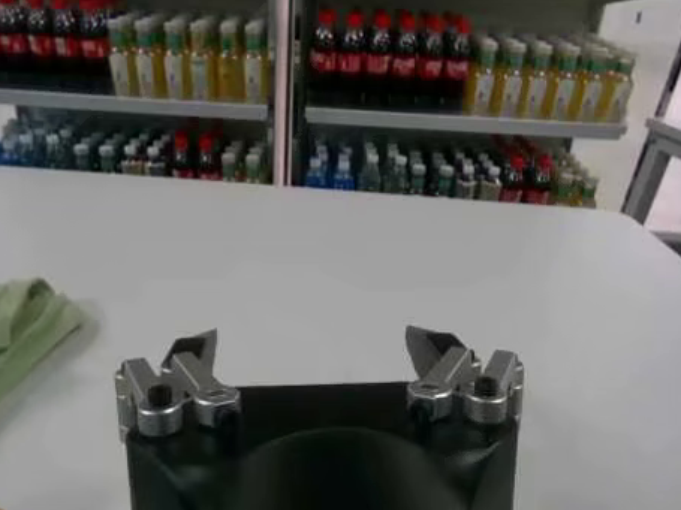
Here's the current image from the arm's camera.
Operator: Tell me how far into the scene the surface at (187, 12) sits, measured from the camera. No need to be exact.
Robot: 149 centimetres.
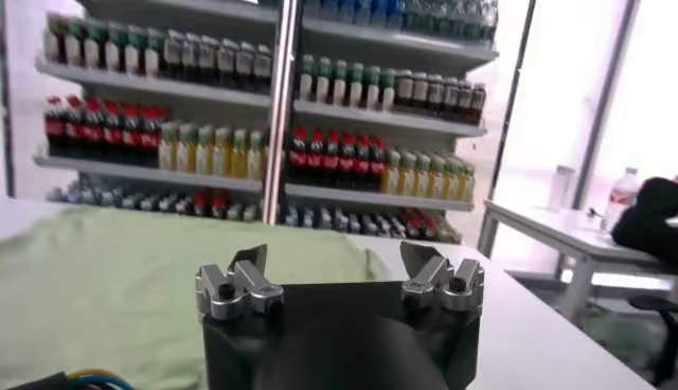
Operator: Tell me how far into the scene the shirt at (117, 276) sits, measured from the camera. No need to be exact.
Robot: 46 centimetres.
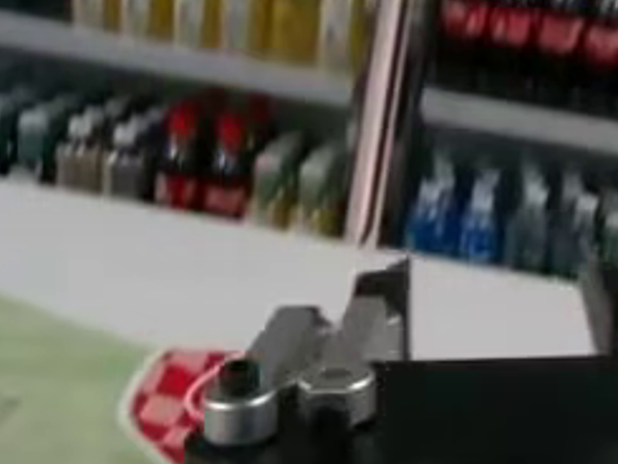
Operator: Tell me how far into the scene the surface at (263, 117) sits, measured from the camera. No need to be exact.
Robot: 144 centimetres.
